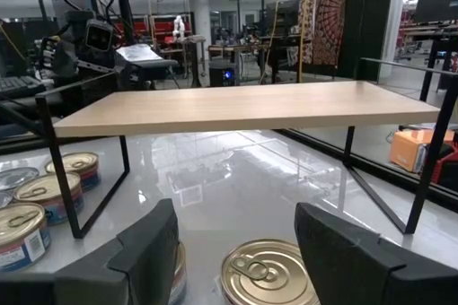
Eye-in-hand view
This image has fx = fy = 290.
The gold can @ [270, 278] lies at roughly 9.4 inches from the camera.
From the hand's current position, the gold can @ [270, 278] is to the right.
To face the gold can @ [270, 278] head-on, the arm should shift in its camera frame down.
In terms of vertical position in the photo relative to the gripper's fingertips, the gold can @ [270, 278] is further down.
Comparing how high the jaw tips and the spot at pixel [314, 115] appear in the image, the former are lower.
